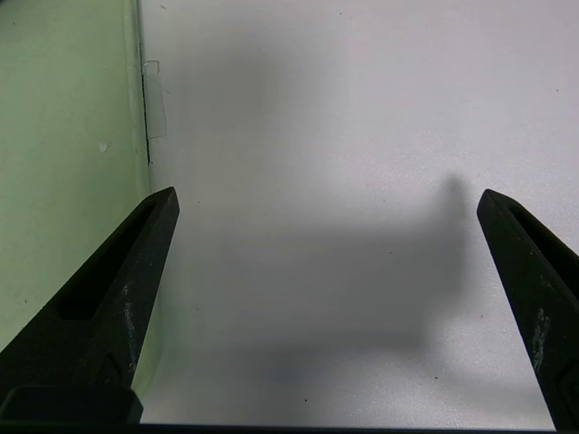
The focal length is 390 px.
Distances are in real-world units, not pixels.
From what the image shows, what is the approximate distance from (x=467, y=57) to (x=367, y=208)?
6.7cm

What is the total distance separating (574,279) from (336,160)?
0.279ft

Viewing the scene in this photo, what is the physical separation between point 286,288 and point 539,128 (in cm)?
10.9

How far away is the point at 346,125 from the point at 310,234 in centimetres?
4.3

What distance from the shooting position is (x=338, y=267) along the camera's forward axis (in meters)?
0.147

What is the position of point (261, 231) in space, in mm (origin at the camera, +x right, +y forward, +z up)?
(-11, 151, -6)

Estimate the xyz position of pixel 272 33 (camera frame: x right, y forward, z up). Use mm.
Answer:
(-7, 154, 72)

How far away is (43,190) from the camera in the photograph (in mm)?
158

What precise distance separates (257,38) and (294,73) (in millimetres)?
21

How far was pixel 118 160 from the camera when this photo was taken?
0.156 m

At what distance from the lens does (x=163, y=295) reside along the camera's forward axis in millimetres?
154

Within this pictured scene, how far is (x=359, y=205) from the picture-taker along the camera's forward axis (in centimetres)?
14.7

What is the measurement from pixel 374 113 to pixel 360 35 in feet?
0.101

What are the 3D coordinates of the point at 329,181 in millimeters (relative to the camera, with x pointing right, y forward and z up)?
(15, 149, 13)

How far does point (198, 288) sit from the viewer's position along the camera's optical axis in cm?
15.2

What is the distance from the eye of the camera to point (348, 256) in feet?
0.481

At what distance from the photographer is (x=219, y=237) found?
0.152 m

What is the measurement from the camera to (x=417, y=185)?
145 mm
